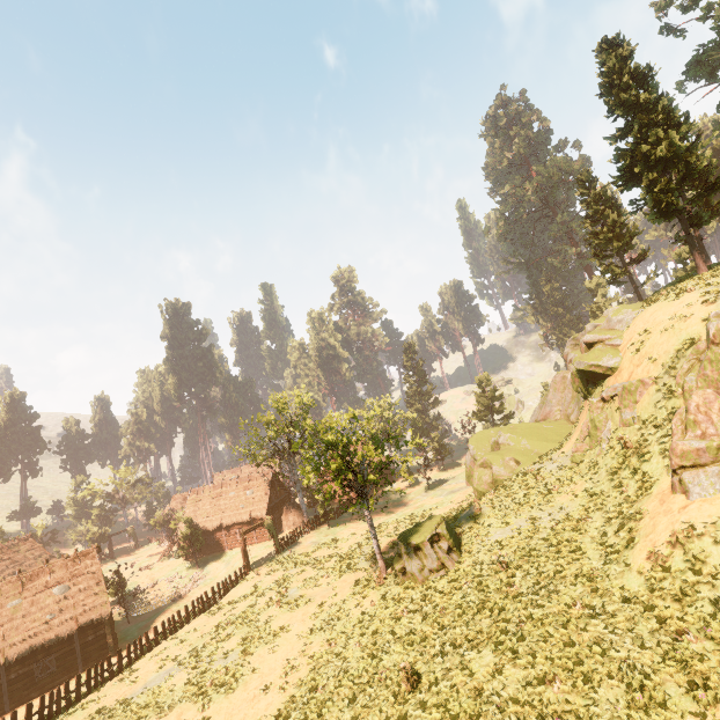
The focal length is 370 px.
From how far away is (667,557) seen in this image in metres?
11.8

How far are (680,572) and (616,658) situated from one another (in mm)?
3406

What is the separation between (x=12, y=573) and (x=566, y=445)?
59965 millimetres

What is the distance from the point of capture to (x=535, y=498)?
72.0 feet

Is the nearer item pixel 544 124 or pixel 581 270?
pixel 544 124

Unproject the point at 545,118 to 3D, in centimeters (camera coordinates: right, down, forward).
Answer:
(3549, -4606, 7131)

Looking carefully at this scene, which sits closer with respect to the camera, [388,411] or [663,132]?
[663,132]

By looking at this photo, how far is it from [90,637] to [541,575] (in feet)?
110

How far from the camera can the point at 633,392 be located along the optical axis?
63.3 ft

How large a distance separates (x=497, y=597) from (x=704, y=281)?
64.7ft

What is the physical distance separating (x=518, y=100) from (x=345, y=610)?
3664 inches

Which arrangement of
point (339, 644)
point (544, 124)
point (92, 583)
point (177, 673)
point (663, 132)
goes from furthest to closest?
point (544, 124) → point (92, 583) → point (663, 132) → point (177, 673) → point (339, 644)

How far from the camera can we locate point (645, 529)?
13.5 m

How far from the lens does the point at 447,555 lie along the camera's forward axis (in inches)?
781

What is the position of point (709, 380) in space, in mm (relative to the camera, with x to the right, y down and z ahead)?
(14731, 873, 15637)

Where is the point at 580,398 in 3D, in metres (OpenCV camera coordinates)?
(19.62, 3.49, 32.94)

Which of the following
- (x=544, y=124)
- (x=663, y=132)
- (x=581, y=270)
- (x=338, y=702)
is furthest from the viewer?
(x=581, y=270)

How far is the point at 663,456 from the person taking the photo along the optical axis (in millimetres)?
15953

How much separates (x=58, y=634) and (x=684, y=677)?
3715 cm

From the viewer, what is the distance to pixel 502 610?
1426 centimetres

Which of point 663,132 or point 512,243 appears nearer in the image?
point 663,132

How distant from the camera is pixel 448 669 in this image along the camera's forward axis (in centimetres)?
1271

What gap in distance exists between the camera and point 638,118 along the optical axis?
73.0ft
